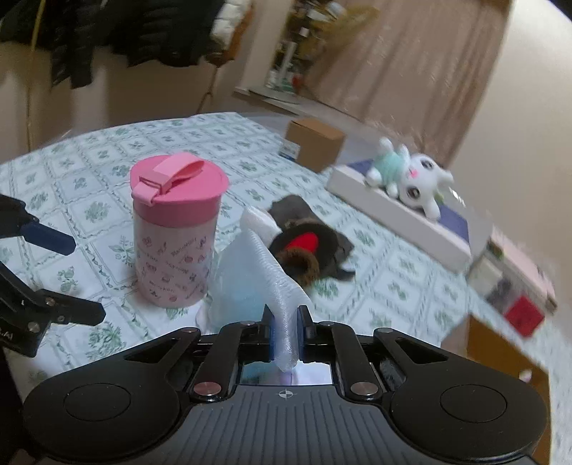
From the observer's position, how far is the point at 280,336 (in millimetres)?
111

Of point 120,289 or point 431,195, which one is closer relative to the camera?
point 120,289

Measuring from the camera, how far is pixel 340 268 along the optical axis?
0.367 metres

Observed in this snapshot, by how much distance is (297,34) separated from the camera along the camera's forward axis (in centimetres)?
135.8

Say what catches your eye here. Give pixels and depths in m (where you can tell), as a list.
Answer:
- wrapper (264, 272)
- cup (174, 235): 0.204 m

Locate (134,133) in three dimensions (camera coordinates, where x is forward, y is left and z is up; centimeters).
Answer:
(53.1, 36.3, 27.4)

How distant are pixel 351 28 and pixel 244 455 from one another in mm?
1893

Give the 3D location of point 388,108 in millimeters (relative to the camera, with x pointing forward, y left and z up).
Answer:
(1773, -799, 1082)

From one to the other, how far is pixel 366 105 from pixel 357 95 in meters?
0.118

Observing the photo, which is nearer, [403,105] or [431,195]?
[431,195]

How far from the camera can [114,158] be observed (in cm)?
42.9

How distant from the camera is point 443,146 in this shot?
5.230 feet

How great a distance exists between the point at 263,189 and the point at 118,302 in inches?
13.32

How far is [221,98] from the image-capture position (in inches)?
62.64

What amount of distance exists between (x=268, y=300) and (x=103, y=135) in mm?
630

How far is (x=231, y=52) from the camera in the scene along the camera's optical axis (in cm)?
105.8

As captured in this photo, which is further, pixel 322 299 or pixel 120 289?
pixel 322 299

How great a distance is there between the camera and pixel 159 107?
1.297 m
